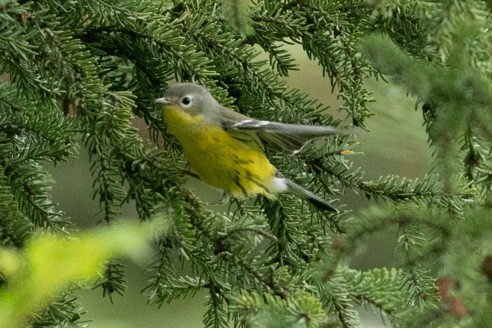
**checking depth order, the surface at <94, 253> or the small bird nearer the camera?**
the surface at <94, 253>

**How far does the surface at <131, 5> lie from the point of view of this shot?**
approximately 321 mm

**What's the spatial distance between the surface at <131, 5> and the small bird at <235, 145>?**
approximately 116 mm

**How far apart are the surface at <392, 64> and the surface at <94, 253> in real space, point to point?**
approximately 135 mm

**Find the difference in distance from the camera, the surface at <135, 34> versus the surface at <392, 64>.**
approximately 64 mm

